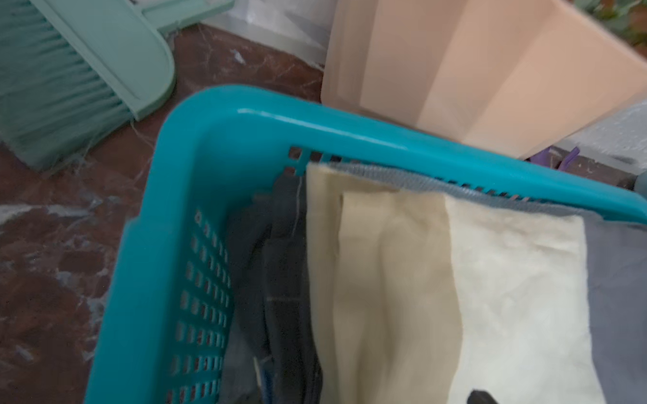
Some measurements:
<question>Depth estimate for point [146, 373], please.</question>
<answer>9.9 centimeters</answer>
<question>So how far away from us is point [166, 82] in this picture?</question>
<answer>24.9 centimeters</answer>
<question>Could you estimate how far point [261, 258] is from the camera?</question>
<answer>16.0 centimeters</answer>
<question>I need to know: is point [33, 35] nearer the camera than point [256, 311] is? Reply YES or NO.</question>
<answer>NO</answer>
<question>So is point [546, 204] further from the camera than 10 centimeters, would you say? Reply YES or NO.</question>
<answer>YES</answer>
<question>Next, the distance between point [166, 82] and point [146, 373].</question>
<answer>20.3 centimeters</answer>
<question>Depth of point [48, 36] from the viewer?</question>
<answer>23.6 centimeters</answer>
